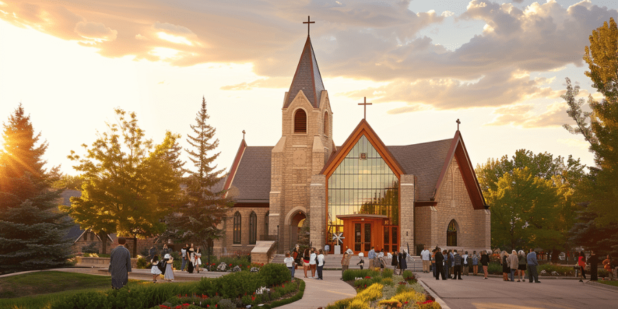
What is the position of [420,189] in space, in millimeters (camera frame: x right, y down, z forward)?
(8541, 2654, 42875)

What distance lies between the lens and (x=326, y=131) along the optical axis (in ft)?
151

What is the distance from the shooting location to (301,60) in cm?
4653

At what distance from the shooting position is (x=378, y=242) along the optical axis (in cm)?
4019

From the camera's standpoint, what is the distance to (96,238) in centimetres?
5422

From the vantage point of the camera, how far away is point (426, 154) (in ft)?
151

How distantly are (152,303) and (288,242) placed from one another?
29.2 m

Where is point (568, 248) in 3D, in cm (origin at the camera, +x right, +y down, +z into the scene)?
(2510, 912, 5409)

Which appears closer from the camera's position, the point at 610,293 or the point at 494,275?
the point at 610,293

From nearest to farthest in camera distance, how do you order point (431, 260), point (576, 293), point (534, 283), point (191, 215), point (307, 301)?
point (307, 301) < point (576, 293) < point (534, 283) < point (431, 260) < point (191, 215)

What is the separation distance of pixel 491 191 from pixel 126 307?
163ft

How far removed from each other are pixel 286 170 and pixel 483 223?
52.1 feet

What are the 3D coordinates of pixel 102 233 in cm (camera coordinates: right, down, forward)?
(-1661, 638, 4509)

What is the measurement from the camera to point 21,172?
31.9m

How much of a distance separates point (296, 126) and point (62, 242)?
65.0ft

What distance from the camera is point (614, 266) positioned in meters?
36.0

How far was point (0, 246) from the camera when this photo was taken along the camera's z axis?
95.9 feet

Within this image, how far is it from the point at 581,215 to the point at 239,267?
25.0 metres

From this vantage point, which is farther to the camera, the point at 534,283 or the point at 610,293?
the point at 534,283

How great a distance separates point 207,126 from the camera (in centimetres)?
4103

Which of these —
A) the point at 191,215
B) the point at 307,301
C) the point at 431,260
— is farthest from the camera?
the point at 191,215

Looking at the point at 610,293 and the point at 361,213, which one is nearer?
the point at 610,293

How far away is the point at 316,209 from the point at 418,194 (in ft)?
26.9
